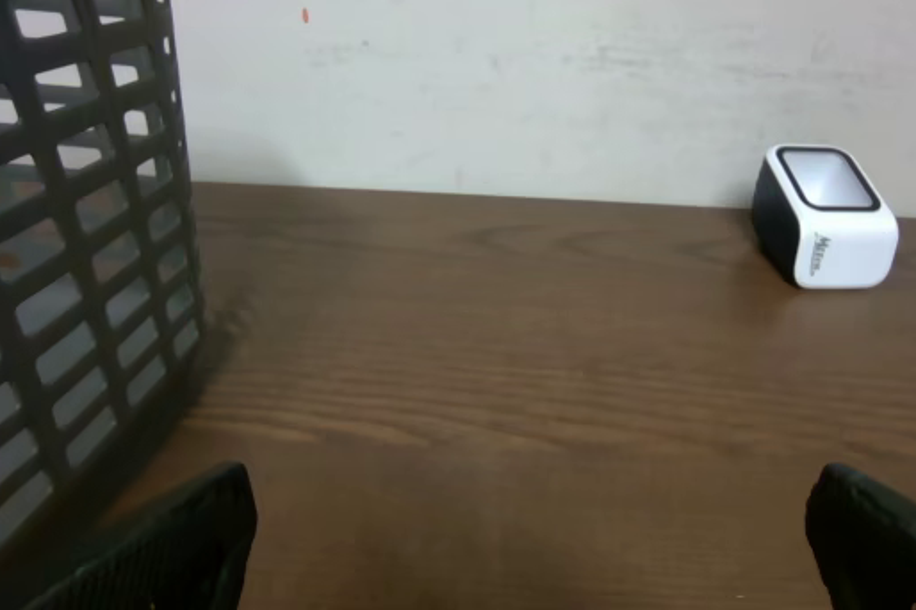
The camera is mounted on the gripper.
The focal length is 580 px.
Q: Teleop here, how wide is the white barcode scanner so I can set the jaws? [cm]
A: 11.6
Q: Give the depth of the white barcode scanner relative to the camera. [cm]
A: 45.5
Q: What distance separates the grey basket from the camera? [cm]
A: 23.9
